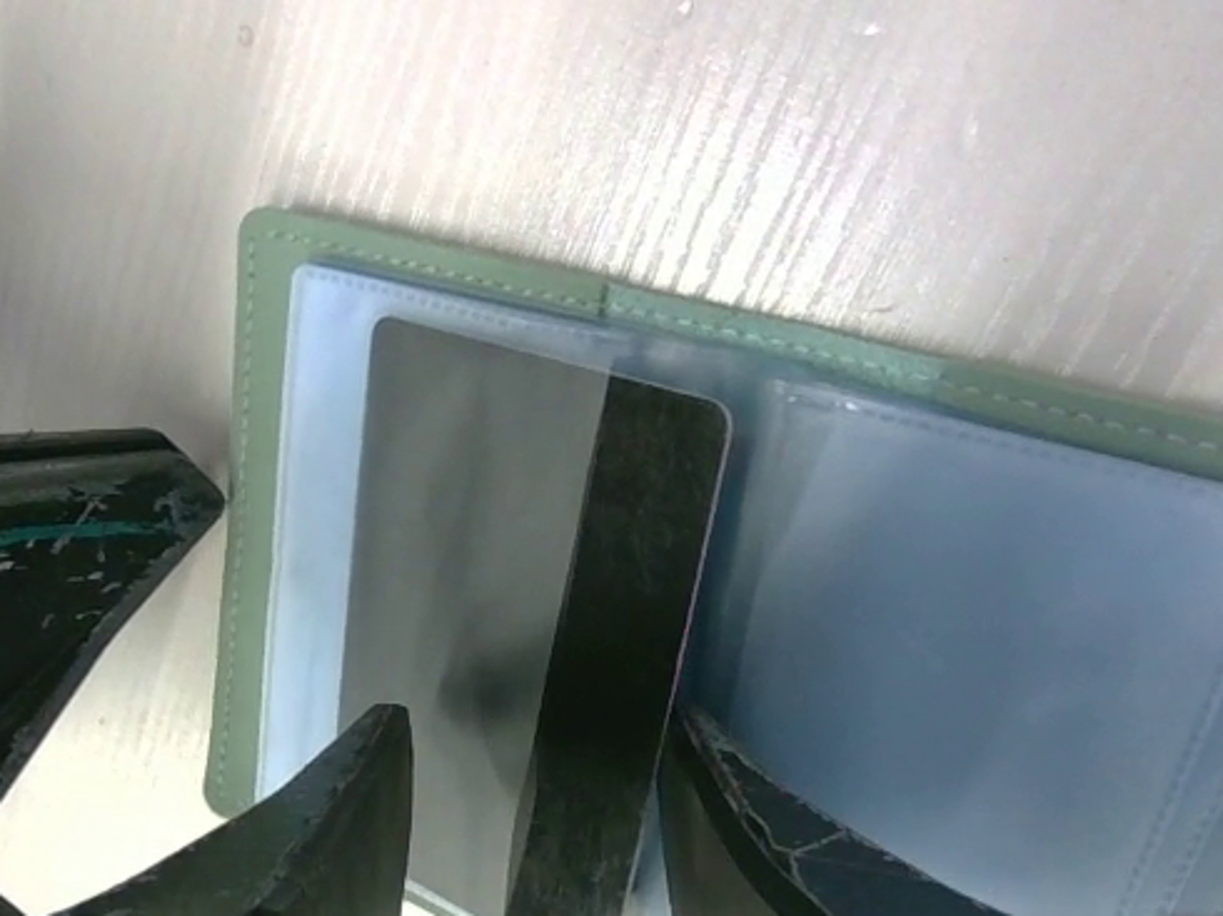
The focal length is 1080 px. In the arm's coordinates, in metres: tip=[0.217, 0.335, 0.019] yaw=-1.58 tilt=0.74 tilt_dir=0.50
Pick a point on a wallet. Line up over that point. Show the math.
Wallet: pixel (1089, 625)
Where the gripper would land: (551, 709)
Offset right in the image ≈ 0.068 m
Offset up in the image ≈ 0.019 m
Image right, in the arm's axes = (cos(yaw), sin(yaw)) = (cos(-1.58), sin(-1.58)) = (-0.009, -1.000)
Image up, in the arm's axes = (-sin(yaw), cos(yaw)) = (1.000, -0.009)
Move = offset right × image right + offset up × image up = 0.068 × (-0.009, -1.000) + 0.019 × (1.000, -0.009) = (0.018, -0.068) m
New position = tip + move = (0.217, 0.335) + (0.018, -0.068) = (0.235, 0.267) m
Distance to move = √(0.018² + (-0.068)²) = 0.070 m
Already lined up (within 0.02 m)? 0.070 ≥ 0.02, so no
